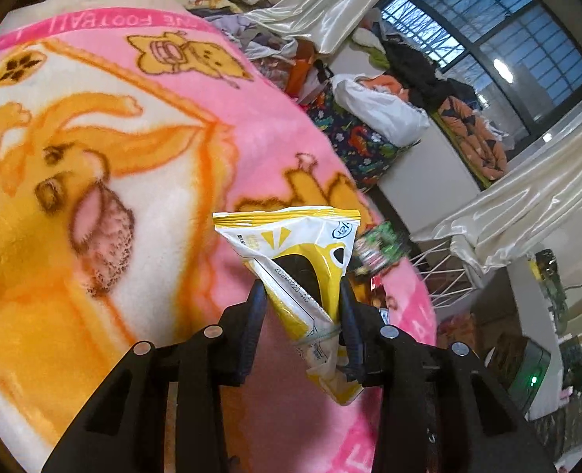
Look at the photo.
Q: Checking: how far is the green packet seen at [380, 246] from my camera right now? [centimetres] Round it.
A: Roughly 24 centimetres from the viewpoint.
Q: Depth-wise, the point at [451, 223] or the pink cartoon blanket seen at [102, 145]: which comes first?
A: The pink cartoon blanket seen at [102, 145].
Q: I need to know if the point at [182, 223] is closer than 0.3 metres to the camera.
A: yes
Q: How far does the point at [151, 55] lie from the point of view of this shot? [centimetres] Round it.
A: I'd estimate 22 centimetres.
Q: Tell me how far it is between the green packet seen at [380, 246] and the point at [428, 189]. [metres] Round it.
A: They're about 1.25 metres apart.
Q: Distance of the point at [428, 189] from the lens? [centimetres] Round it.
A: Estimated at 124 centimetres.
